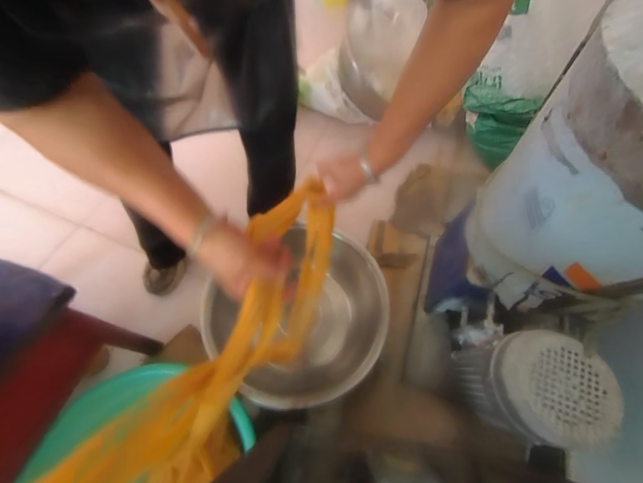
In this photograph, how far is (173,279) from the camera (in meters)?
0.896

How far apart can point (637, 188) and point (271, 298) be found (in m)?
0.389

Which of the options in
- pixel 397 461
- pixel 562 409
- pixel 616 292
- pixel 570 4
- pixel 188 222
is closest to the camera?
pixel 188 222

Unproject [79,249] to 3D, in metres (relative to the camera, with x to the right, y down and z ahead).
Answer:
(-0.837, 0.026, 0.988)

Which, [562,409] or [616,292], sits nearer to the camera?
[616,292]

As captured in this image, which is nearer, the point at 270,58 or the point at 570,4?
the point at 270,58

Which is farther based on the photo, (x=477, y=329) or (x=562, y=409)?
(x=477, y=329)

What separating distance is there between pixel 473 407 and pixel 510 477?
15.0 centimetres

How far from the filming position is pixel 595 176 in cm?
30.5

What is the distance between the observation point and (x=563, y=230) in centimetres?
36.6

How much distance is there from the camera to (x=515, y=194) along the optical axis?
44.0 cm

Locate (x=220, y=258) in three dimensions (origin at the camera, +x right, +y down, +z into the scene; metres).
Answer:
(-0.112, 0.018, 0.318)

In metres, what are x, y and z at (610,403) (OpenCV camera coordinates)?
(0.425, 0.238, 0.418)

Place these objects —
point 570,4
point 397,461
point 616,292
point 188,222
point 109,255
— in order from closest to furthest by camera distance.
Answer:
point 188,222, point 616,292, point 397,461, point 570,4, point 109,255

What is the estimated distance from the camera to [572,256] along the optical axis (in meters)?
0.379

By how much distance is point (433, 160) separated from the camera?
1.231 meters

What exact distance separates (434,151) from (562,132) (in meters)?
0.974

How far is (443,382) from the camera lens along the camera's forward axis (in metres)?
0.736

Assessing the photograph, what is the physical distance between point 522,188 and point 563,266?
0.123 m

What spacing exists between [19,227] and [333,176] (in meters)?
1.335

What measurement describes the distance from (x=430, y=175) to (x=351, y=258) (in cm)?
59.7

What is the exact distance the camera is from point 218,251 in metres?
0.319

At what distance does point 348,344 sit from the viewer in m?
0.757
